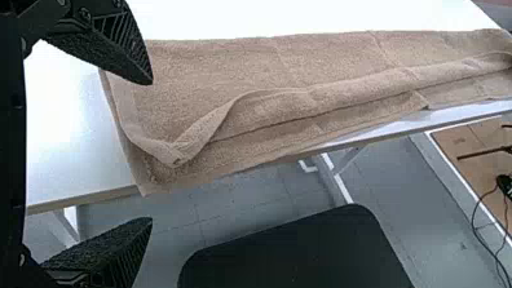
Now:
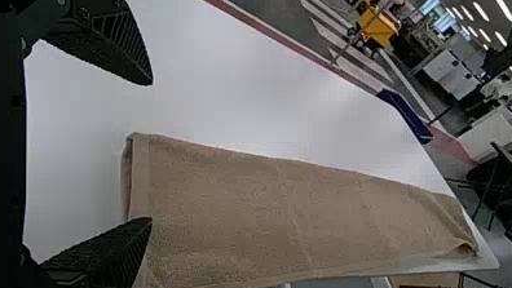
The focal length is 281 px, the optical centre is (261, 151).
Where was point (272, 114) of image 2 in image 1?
out of view
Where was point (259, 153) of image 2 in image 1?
[250, 36]
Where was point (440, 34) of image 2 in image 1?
out of view
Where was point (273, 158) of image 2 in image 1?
[267, 36]
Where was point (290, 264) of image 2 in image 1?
[308, 133]
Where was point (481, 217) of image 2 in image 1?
out of view
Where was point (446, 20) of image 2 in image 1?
out of view
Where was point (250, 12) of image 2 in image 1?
out of view
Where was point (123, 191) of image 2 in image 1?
[107, 101]
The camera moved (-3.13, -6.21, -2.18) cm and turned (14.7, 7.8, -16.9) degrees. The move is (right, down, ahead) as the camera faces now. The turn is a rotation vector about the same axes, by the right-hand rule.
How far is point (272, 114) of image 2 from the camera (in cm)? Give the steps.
In image 1: out of view, so can't triangulate
Depth by eye ≈ 49.7 cm
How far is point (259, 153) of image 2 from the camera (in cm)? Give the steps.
In image 1: (250, 36)
Lens distortion: small
Corrected for the turn = (250, 36) rotated by (-14.7, -7.8, 16.9) degrees = (236, 109)
Disparity in y = 109 − 153 = -44 px
Pixels from centre = 109 − 151 = -42 px
Depth = (focal length × move down − pixels from centre × move ahead) / disparity = (281 × (-6.21) − (-42) × (-2.18)) / (-44) = (-1745.01 − 91.56) / (-44) = -1836.57 / (-44) = 41.7 cm
